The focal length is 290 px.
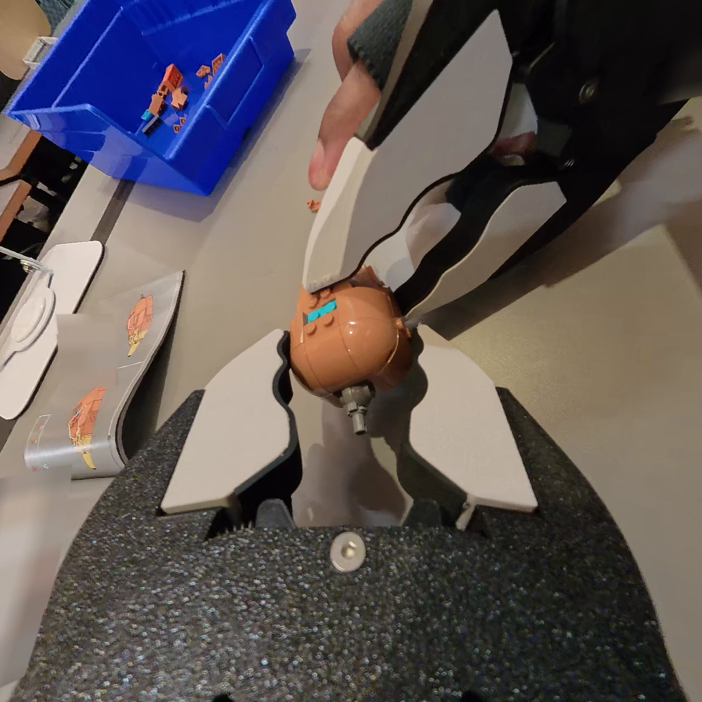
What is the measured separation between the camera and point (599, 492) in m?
0.116

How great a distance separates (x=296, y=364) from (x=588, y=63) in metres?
0.128

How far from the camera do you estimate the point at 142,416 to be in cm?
24.1

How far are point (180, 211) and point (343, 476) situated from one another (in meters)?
0.328

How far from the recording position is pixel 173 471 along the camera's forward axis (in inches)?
2.63

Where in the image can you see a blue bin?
[95, 125]

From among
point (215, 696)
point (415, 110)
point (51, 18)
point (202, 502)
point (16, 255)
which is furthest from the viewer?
point (51, 18)

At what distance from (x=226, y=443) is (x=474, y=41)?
119 mm

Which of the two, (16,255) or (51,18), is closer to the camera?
(16,255)

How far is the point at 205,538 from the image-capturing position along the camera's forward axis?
0.056m

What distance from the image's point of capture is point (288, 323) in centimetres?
21.0

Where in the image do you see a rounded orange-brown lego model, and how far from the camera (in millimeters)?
[353, 353], 105 millimeters

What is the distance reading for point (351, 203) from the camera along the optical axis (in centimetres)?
9.4

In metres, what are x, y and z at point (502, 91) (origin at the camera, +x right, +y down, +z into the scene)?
(0.043, -0.074, 0.085)

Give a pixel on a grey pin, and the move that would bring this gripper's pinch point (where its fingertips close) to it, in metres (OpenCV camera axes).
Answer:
[357, 412], offset (0.003, 0.033, -0.030)

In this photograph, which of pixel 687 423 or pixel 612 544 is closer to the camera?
pixel 612 544

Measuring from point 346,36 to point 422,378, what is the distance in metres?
0.121

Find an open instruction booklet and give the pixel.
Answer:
(98, 380)

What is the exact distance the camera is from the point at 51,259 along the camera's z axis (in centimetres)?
41.5

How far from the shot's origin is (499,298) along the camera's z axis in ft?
0.510

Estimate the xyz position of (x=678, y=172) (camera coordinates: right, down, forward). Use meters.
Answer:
(0.155, -0.084, 0.139)
